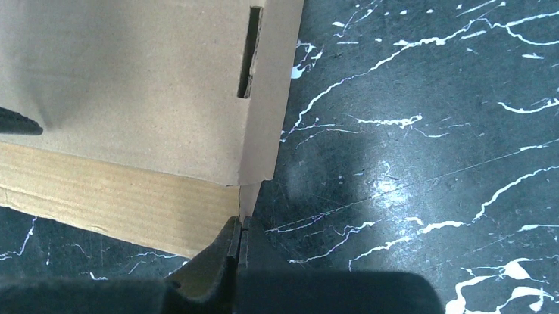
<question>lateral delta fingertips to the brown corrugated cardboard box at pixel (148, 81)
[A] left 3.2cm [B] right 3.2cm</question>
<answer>A</answer>
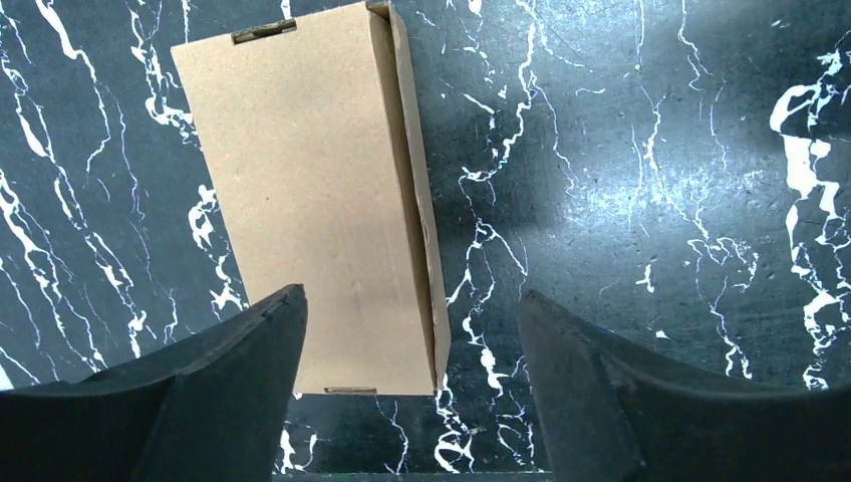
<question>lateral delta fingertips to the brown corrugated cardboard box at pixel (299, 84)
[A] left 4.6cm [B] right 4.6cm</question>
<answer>A</answer>
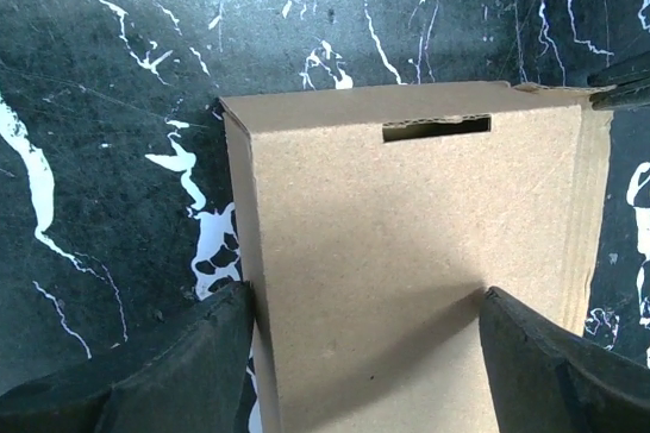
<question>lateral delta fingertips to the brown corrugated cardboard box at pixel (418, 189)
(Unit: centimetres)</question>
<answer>right 1.4cm</answer>
